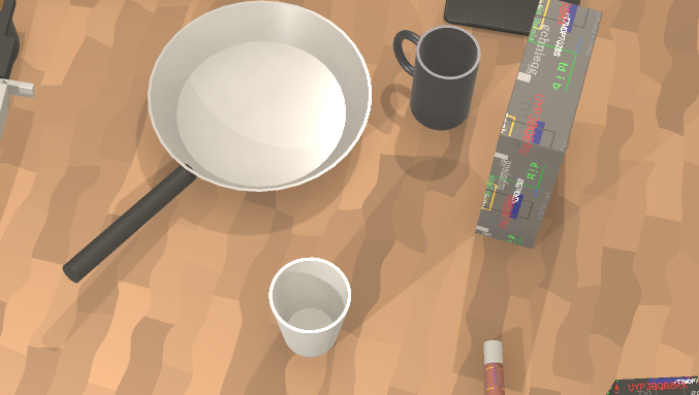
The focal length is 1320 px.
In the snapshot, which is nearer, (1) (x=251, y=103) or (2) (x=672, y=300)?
(2) (x=672, y=300)

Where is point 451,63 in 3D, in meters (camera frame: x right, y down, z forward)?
(0.112, -0.147, 1.442)

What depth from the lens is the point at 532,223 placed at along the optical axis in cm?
133.5

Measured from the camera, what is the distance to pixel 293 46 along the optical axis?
1489 millimetres

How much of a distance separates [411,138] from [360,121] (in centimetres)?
6.8

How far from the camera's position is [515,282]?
136.8 cm

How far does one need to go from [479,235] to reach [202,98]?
1.118 feet

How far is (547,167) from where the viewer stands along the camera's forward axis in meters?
1.23

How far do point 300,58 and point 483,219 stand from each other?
29.1 centimetres

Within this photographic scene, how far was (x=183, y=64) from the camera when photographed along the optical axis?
4.784ft

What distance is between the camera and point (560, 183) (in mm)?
1422

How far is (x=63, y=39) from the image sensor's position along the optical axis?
1491 mm

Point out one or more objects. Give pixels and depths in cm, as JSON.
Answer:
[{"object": "battery", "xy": [494, 374], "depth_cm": 130.3}, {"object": "phone", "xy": [499, 1], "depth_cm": 151.9}, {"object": "cup", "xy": [310, 304], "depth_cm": 134.0}]

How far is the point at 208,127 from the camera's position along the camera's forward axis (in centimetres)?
143.9

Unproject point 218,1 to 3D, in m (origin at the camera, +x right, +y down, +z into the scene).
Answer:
(-0.151, -0.226, 1.520)

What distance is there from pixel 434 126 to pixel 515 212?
0.17 meters

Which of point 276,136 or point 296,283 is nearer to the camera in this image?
point 296,283
